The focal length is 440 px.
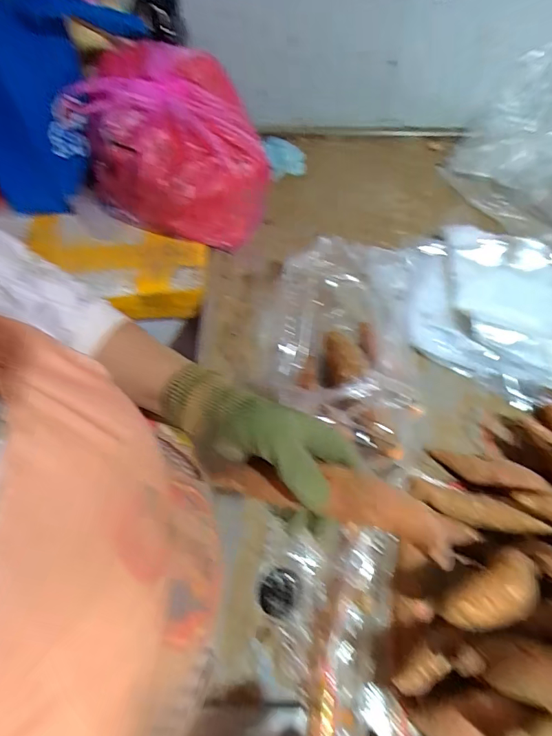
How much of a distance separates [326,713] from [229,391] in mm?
325

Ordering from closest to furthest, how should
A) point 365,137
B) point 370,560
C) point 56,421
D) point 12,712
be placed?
point 12,712 < point 56,421 < point 370,560 < point 365,137

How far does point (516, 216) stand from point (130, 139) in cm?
64.8

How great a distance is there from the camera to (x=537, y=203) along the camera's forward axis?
2.435 feet

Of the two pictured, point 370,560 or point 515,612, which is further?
point 370,560

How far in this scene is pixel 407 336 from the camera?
63.0 cm

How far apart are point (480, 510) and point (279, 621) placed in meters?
0.258

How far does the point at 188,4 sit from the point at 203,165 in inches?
19.85

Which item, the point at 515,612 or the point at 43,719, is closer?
the point at 43,719

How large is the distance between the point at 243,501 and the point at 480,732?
1.001 feet

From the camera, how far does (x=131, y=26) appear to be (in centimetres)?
63.3

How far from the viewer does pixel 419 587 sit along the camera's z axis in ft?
1.468

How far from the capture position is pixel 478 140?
849 millimetres

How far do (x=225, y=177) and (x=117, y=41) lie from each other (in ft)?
0.897

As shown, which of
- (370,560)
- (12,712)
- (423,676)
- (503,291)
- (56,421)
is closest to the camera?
(12,712)

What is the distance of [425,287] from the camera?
685mm

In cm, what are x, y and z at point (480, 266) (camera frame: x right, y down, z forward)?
(33.1, -16.4, 70.8)

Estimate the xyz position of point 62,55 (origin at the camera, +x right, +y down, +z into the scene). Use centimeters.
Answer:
(-30.2, -44.3, 62.0)

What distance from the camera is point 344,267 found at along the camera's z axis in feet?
1.915

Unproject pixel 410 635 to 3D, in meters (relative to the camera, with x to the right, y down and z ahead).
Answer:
(0.136, 0.269, 0.441)

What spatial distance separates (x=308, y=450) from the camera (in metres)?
0.354

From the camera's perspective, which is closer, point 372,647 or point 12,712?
point 12,712

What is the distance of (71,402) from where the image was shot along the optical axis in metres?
0.252
